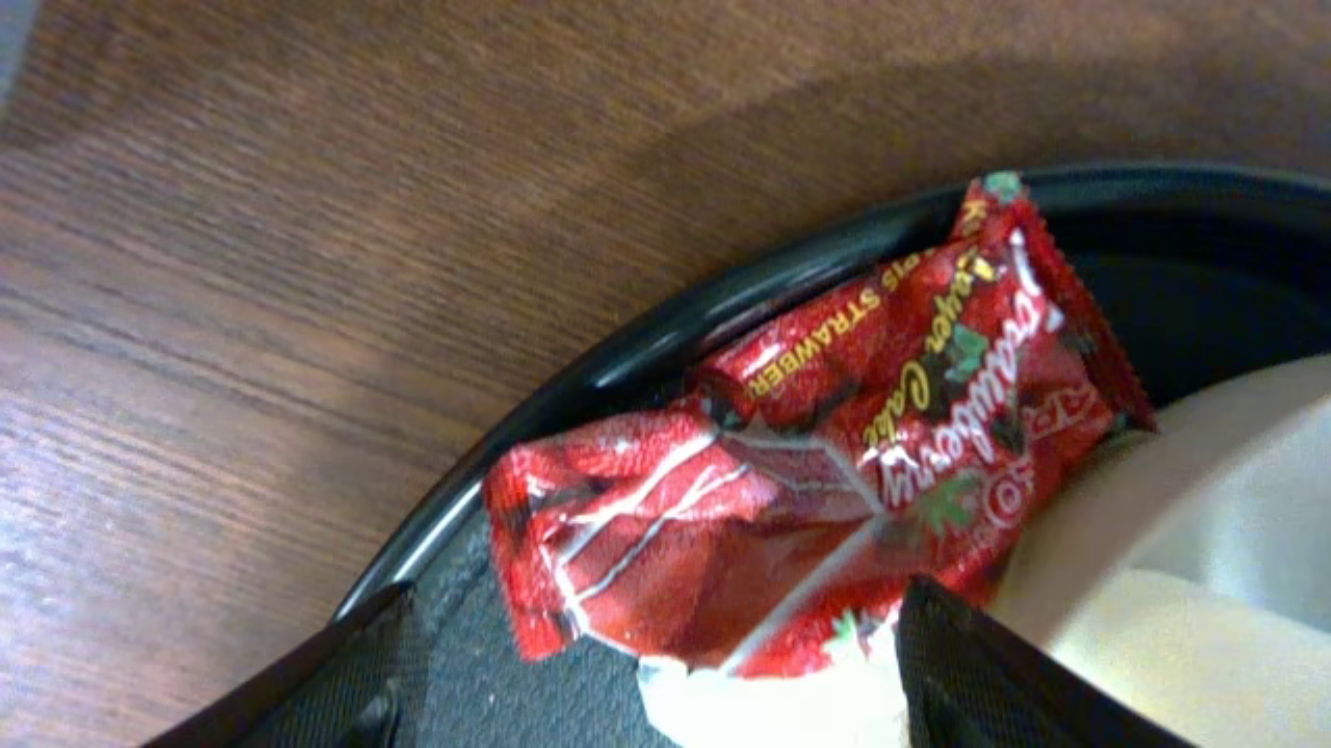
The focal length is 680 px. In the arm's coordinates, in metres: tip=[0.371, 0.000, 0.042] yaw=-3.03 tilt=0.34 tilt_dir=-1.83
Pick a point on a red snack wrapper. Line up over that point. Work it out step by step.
Red snack wrapper: pixel (718, 526)
Going straight down, the gripper lands at: (644, 549)
Gap right in the image ≈ 0.013 m
Gap up in the image ≈ 0.004 m
Image right, in the arm's axes = (cos(yaw), sin(yaw)) = (cos(-3.03), sin(-3.03)) = (-0.994, -0.111)
Image up, in the arm's axes = (-sin(yaw), cos(yaw)) = (0.111, -0.994)
Move = gap right × image right + gap up × image up = 0.013 × (-0.994, -0.111) + 0.004 × (0.111, -0.994) = (-0.012, -0.005) m
New position = tip + move = (0.371, 0.000) + (-0.012, -0.005) = (0.359, -0.005) m
Distance to move = √((-0.012)² + (-0.005)²) = 0.013 m
Lined up to begin with (within 0.02 m)? 0.013 < 0.02, so yes
